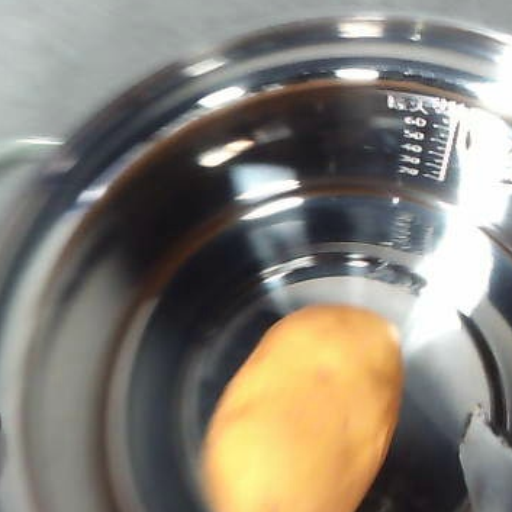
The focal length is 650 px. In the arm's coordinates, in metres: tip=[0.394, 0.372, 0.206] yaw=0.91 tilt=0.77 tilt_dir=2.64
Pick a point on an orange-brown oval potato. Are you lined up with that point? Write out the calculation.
Orange-brown oval potato: pixel (305, 425)
Where the gripper would land if it went straight down: (270, 480)
Gap right in the image ~ 0.011 m
Gap up in the image ~ 0.016 m
Image right, in the arm's axes = (cos(yaw), sin(yaw)) = (cos(0.91), sin(0.91)) = (0.614, 0.790)
Image up, in the arm's axes = (-sin(yaw), cos(yaw)) = (-0.790, 0.614)
Move = gap right * image right + gap up * image up = 0.011 * (0.614, 0.790) + 0.016 * (-0.790, 0.614) = (-0.006, 0.019) m
Target = tip + move = (0.394, 0.372) + (-0.006, 0.019) = (0.388, 0.391) m
Distance to move = sqrt((-0.006)**2 + 0.019**2) = 0.01992 m
Lined up (within 0.02 m)? 0.01992 < 0.02, so yes
